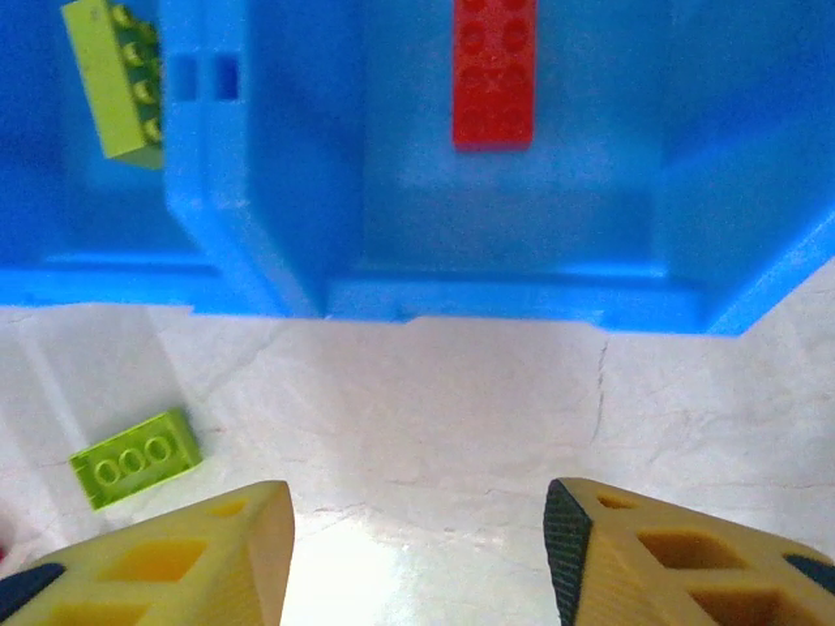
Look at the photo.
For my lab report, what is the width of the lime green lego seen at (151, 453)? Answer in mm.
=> About 30 millimetres, judging by the image.
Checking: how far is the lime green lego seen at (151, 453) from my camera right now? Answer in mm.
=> Depth: 254 millimetres.
